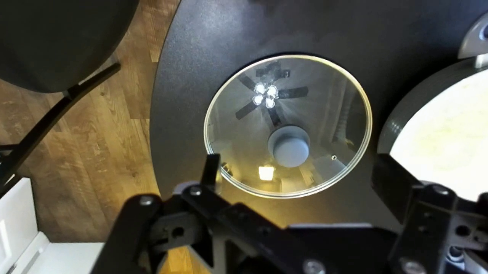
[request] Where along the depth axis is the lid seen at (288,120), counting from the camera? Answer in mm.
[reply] 436 mm from the camera.
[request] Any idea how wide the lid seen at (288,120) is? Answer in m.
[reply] Approximately 0.263 m.
